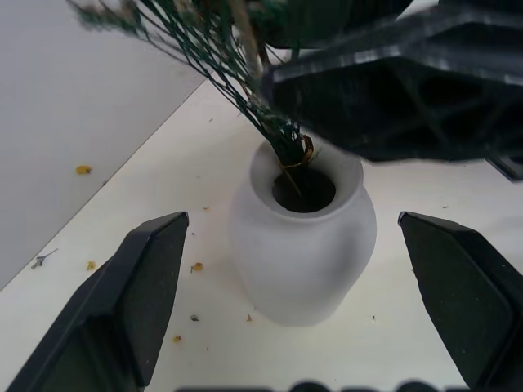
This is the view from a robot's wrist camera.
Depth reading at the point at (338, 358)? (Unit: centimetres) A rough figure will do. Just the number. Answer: 20
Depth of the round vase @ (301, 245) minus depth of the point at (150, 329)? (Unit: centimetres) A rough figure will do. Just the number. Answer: 5
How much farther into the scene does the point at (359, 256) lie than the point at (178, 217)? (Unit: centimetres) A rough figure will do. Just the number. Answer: 3
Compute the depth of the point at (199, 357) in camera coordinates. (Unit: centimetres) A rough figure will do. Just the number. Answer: 21
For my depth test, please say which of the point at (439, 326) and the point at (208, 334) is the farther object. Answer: point at (208, 334)
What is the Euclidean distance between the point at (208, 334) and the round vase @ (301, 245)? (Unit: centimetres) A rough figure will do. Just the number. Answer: 13
